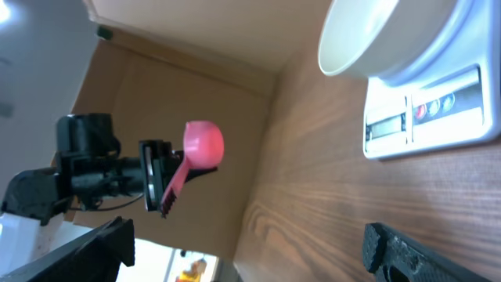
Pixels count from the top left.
(1) How far in the gripper's pointing direction does the scale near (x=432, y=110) lie beyond the fingertips?
Solution: roughly 6.3 in
(2) how far do the fingers have to go forward to get to the white bowl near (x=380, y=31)
Solution: roughly 6.5 in
(3) vertical offset of the white bowl from the tool axis in the gripper's frame?
Solution: 2.6 in up
